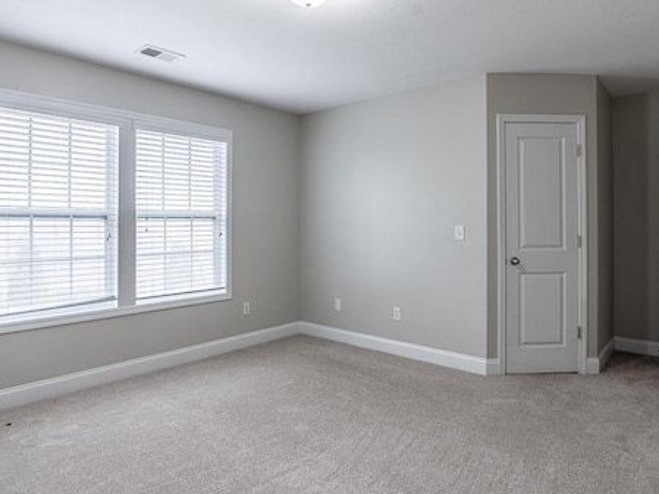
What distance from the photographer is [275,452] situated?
2.63 m

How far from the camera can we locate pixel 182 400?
3.32 meters

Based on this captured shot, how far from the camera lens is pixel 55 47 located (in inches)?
122

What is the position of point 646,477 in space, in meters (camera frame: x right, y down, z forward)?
(1.57, 1.14, 2.50)

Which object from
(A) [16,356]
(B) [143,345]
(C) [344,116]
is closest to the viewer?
(A) [16,356]

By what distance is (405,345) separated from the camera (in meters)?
4.60

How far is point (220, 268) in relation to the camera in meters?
4.60

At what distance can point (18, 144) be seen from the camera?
307 cm

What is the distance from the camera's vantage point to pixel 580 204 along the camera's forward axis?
4071 mm

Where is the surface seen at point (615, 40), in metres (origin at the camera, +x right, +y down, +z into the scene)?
(1.97, -1.44, 3.25)

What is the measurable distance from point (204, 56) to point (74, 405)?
2.73 m

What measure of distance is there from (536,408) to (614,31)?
2589mm

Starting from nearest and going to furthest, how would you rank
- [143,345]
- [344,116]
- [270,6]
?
1. [270,6]
2. [143,345]
3. [344,116]

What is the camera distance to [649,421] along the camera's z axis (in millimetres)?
3169

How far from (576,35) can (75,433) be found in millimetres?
4145

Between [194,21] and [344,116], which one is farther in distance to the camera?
[344,116]

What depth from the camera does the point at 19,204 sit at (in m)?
3.09

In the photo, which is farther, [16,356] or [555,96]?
[555,96]

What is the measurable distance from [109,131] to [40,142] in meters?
0.56

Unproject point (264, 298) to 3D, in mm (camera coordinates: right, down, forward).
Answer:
(-725, 560, 5043)

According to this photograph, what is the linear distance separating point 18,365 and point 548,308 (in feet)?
13.8

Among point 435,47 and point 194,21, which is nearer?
point 194,21

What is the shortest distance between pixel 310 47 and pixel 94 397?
302 cm
